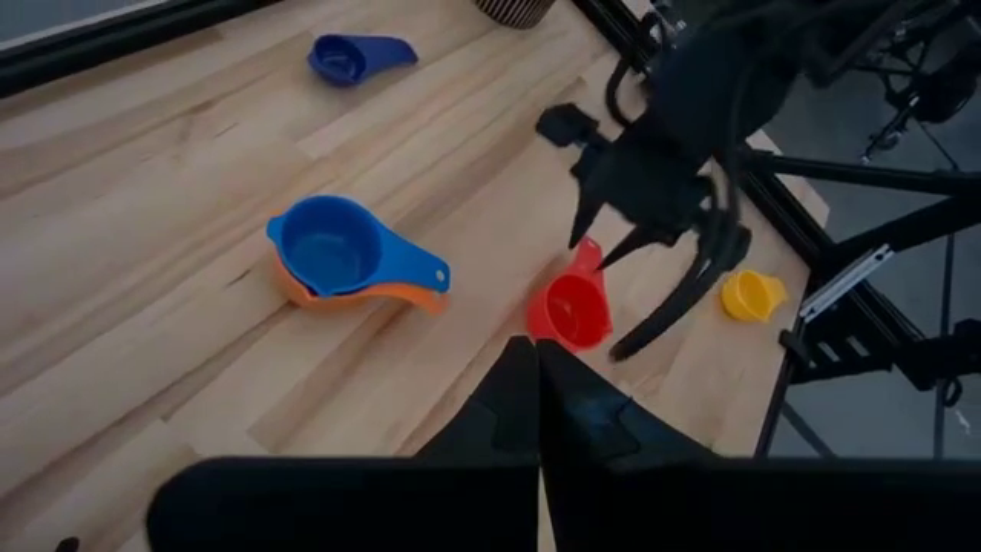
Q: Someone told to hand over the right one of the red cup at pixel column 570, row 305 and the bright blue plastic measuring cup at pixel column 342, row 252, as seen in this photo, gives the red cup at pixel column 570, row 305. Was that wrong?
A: no
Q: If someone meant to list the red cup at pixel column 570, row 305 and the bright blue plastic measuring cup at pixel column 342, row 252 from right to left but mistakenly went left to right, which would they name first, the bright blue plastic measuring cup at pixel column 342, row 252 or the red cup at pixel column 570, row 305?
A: the bright blue plastic measuring cup
